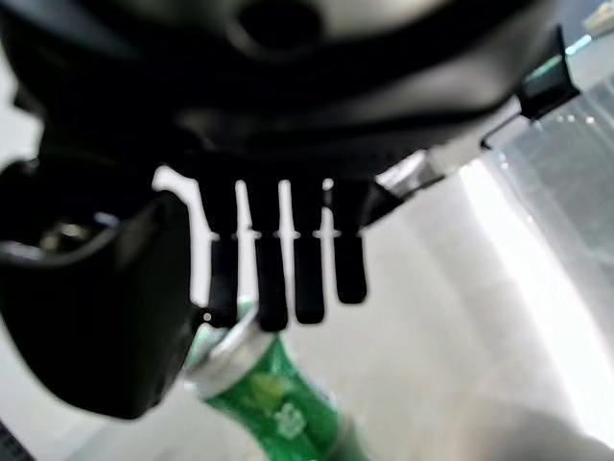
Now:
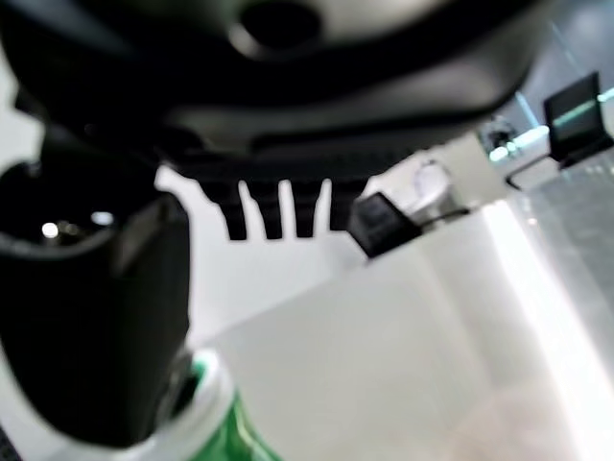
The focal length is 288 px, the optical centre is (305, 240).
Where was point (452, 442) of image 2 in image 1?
[425, 381]
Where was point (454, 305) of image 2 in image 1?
[428, 269]
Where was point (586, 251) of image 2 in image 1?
[538, 206]
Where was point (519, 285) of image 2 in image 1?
[482, 244]
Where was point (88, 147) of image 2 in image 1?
on the gripper
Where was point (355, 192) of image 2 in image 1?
on the gripper
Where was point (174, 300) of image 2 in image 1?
on the gripper
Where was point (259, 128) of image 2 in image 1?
on the gripper
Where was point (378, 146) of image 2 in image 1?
on the gripper
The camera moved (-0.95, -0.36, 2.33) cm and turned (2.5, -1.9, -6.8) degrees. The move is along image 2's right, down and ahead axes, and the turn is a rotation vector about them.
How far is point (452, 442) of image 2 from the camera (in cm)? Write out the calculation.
Same point in image 1: (425, 381)
Lens distortion: small
Corrected for the turn = (425, 381) rotated by (-2.5, 1.9, 6.8) degrees = (420, 413)
Shift in x = 420 − 452 = -32 px
Pixels from centre = 420 − 305 = 115 px
Depth = (focal length × move right − pixels from centre × move ahead) / shift = (288 × (-0.95) − 115 × 2.33) / (-32) = (-273.6 − 267.95) / (-32) = -541.55 / (-32) = 16.9 cm
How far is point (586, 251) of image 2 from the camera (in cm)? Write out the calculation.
Same point in image 1: (538, 206)
Lens distortion: small
Corrected for the turn = (538, 206) rotated by (-2.5, 1.9, 6.8) degrees = (555, 247)
Shift in x = 555 − 586 = -31 px
Pixels from centre = 555 − 305 = 250 px
Depth = (focal length × move right − pixels from centre × move ahead) / shift = (288 × (-0.95) − 250 × 2.33) / (-31) = (-273.6 − 582.5) / (-31) = -856.1 / (-31) = 27.6 cm
